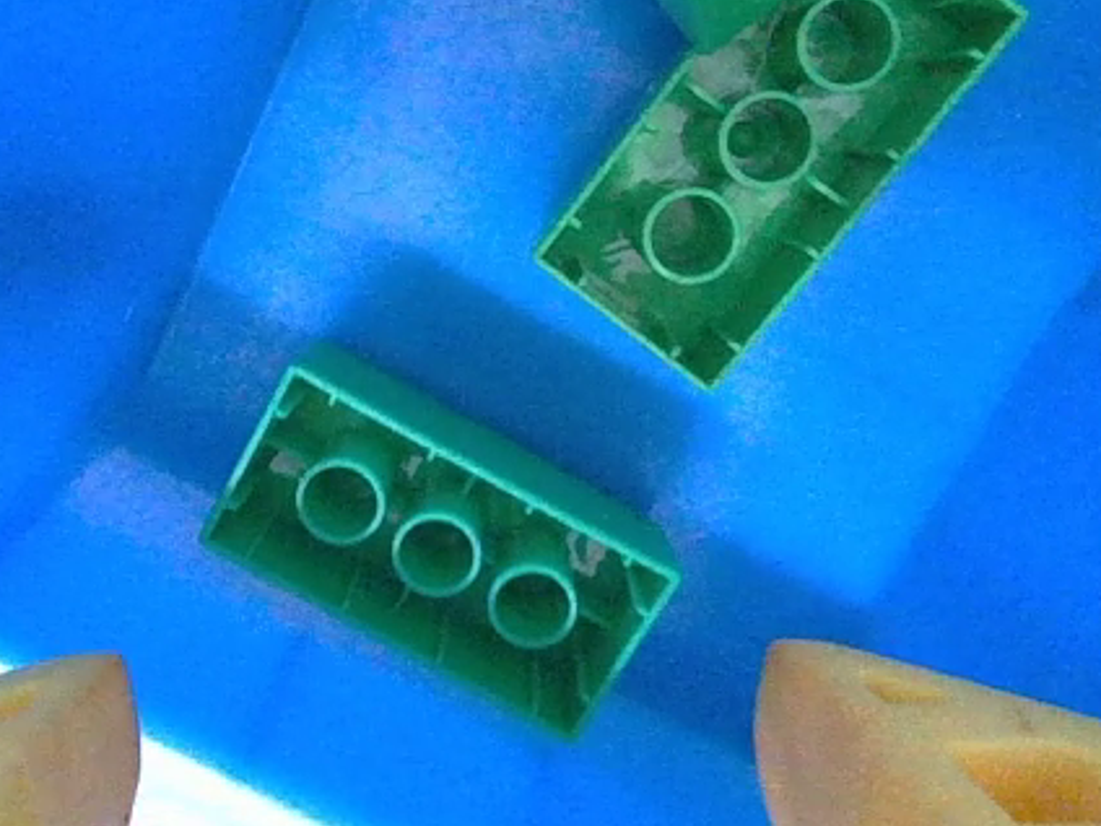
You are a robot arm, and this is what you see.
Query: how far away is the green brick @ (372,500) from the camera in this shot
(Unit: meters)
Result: 0.154 meters
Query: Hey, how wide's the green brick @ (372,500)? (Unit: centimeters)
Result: 3.4 centimeters
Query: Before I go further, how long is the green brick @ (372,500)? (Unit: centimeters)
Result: 6.3 centimeters
